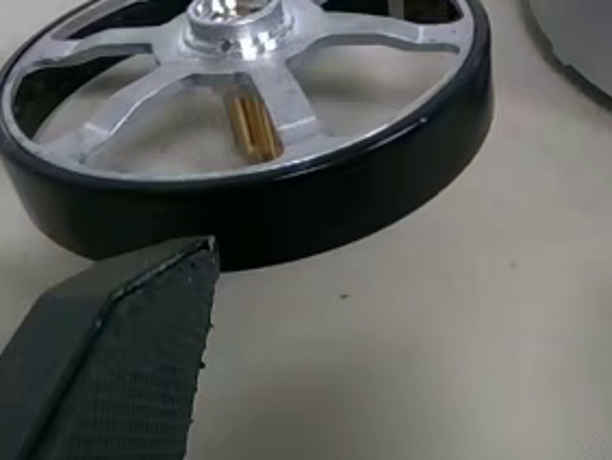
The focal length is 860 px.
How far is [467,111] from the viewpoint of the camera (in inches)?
5.07

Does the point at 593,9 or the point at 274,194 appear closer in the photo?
the point at 274,194

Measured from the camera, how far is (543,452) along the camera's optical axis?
0.415ft

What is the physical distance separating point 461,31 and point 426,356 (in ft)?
0.174

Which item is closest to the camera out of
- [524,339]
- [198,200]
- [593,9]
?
[198,200]

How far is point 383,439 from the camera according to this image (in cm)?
12.7

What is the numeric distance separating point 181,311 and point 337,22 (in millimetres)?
68

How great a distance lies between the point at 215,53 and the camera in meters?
0.140

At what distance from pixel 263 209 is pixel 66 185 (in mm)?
28

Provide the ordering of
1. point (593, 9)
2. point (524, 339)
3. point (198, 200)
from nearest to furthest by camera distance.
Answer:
point (198, 200), point (524, 339), point (593, 9)

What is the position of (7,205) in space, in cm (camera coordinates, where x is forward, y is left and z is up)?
(15.6, 5.1, 0.5)

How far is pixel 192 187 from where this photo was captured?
4.62 inches

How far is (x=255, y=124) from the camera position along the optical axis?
0.152m

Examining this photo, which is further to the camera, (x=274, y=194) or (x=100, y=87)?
(x=100, y=87)

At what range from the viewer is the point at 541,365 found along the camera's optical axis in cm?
13.5

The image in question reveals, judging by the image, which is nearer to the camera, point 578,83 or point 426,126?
point 426,126

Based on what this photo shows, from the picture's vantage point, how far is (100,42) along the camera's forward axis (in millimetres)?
150

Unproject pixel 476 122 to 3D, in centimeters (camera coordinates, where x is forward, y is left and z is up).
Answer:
(13.1, -2.7, 1.7)

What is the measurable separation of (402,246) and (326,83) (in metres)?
0.044

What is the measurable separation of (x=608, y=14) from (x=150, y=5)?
3.46 inches

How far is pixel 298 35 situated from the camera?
5.56 inches

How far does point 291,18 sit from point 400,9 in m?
0.028

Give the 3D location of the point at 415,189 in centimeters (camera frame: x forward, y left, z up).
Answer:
(12.5, -1.6, 0.6)
